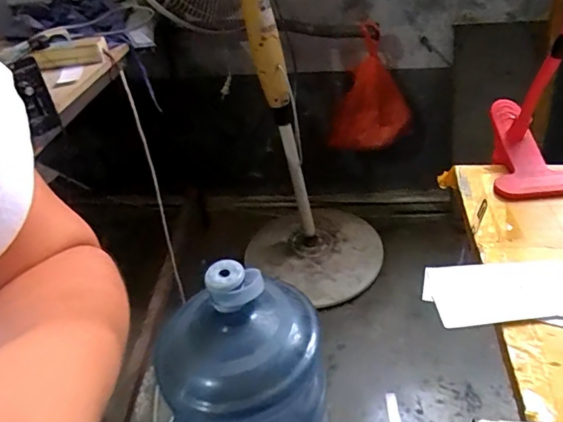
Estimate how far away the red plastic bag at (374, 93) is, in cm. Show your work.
Opposite edges: (375, 22), (337, 148)
Actual size ≈ 38.9 cm
Size in the image = √((375 - 337)² + (148 - 22)²) = 132 px
Focal length ≈ 470 px
Distance = focal length · actual size / size in the image = 470 · 38.9 / 132 = 138.5 cm
